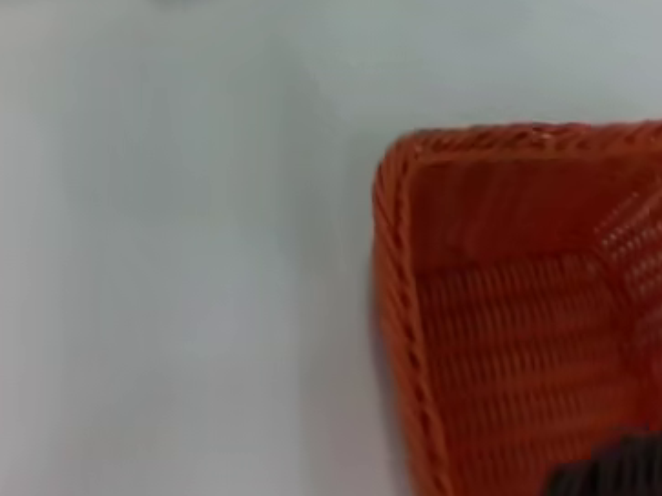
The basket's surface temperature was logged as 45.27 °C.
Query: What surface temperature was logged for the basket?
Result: The logged surface temperature was 45.27 °C.
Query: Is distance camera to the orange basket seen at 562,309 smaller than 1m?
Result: Yes.
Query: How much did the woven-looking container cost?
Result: I can't tell its price from the photo.
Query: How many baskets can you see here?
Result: There is one basket in view.
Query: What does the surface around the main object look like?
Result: It is a plain, pale whitish-grey surface that looks smooth.
